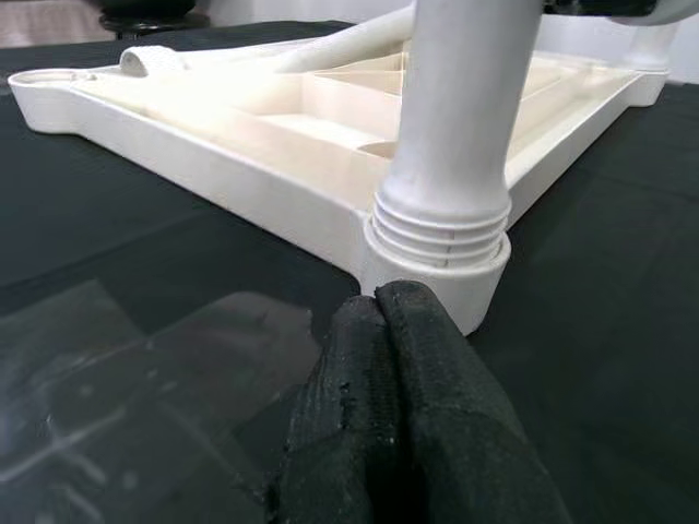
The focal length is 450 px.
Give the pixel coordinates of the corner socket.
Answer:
(463, 292)

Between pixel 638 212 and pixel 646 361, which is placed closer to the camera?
pixel 646 361

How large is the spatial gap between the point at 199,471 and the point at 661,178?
33.7cm

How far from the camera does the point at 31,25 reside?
1039 mm

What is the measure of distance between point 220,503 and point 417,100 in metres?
0.117

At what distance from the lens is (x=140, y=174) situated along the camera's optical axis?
0.840ft

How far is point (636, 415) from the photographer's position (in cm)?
13.9

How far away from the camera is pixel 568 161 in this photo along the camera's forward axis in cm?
29.6

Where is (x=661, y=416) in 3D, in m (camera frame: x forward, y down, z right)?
(0.140, 0.049, 0.098)

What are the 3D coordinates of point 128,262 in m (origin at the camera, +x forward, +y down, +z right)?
(0.189, -0.001, -0.098)

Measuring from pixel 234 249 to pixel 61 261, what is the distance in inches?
2.85

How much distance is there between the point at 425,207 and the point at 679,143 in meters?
0.359

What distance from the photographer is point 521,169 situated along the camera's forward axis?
0.707ft

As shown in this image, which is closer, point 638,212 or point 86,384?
point 86,384

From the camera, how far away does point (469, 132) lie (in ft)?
0.384

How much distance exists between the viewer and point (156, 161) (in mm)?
249

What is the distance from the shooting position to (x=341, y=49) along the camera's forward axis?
1.384 feet

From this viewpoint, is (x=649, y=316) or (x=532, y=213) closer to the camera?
(x=649, y=316)
